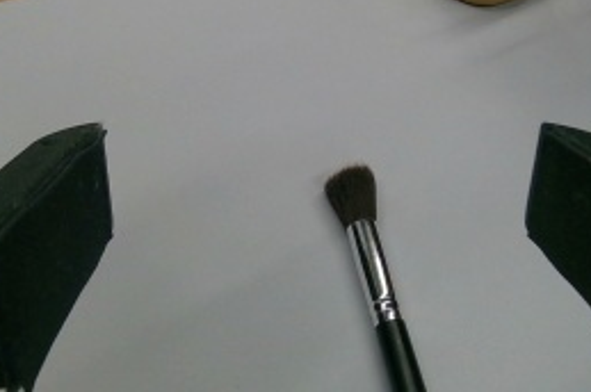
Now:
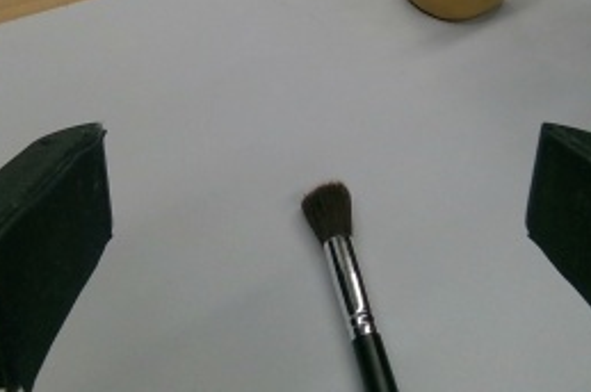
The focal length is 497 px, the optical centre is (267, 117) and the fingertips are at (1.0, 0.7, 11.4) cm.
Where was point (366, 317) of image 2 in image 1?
[390, 304]
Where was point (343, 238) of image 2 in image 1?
[367, 222]
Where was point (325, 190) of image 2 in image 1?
[349, 172]
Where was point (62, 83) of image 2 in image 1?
[79, 60]
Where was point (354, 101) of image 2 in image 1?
[379, 84]
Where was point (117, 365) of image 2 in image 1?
[128, 347]
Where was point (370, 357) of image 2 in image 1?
[395, 344]
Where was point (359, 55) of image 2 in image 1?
[384, 39]
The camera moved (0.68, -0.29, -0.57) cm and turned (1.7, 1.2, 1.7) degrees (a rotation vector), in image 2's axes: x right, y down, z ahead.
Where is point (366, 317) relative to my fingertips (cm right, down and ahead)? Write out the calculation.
Same point in image 1: (390, 304)
Lens distortion: small
Without the rotation = (390, 304) rotated by (-1.7, -1.2, -1.7) degrees = (386, 316)
Shift in x = 386 − 366 = 20 px
Pixels from centre = 386 − 267 = 119 px
Depth = (focal length × move right − pixels from centre × move ahead) / shift = (497 × 0.68 − 119 × (-0.57)) / 20 = (337.96 − (-67.83)) / 20 = 405.79 / 20 = 20.3 cm
Right of the camera = (x − centre x) × depth / focal length = (366 − 267) × 20.3 / 497 = 4.0 cm
Down from the camera = (y − centre y) × depth / focal length = (317 − 117) × 20.3 / 497 = 8.2 cm
Offset = (right, down, depth) − fingertips = (4.0, 8.2, 20.3) − (1.0, 0.7, 11.4) = (3.0, 7.5, 8.9) cm
If I closed now, would that point be between the fingertips? no
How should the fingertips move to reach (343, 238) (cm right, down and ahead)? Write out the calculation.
Same point in image 1: (367, 222)
Lens distortion: small
Without the rotation = (367, 222) rotated by (-1.7, -1.2, -1.7) degrees = (360, 234)
Shift in x = 360 − 343 = 17 px
Pixels from centre = 360 − 267 = 93 px
Depth = (focal length × move right − pixels from centre × move ahead) / shift = (497 × 0.68 − 93 × (-0.57)) / 17 = (337.96 − (-53.01)) / 17 = 390.97 / 17 = 23.0 cm
Right of the camera = (x − centre x) × depth / focal length = (343 − 267) × 23.0 / 497 = 3.5 cm
Down from the camera = (y − centre y) × depth / focal length = (238 − 117) × 23.0 / 497 = 5.6 cm
Offset = (right, down, depth) − fingertips = (3.5, 5.6, 23.0) − (1.0, 0.7, 11.4) = (2.5, 4.9, 11.6) cm
If I closed now, would that point be between the fingertips? no
